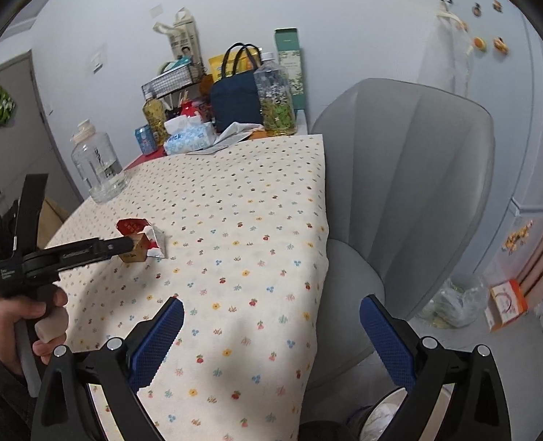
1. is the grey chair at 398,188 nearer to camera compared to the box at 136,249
No
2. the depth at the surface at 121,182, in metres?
0.492 m
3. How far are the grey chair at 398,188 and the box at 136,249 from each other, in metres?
0.491 m
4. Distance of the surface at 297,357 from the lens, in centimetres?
15.8 cm
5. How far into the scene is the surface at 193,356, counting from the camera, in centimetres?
16.0 cm
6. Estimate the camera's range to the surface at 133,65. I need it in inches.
30.3 in
